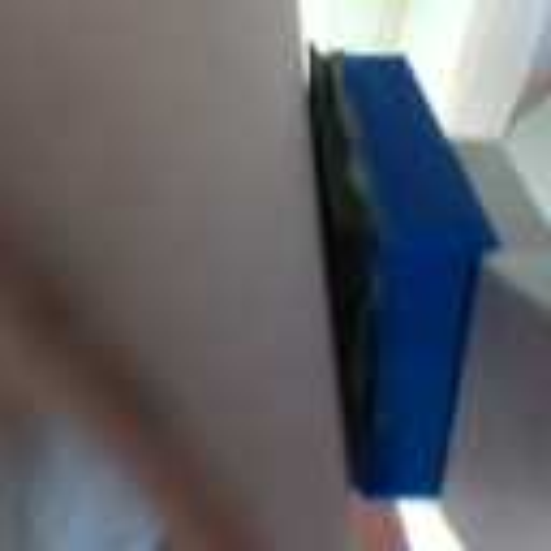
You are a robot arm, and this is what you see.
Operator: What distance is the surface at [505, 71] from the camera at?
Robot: Approximately 555 mm.
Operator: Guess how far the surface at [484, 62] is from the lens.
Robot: Approximately 550 mm.
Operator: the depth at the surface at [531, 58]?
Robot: Approximately 553 mm.
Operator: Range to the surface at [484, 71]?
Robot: Approximately 553 mm.
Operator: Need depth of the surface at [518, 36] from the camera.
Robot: Approximately 544 mm.
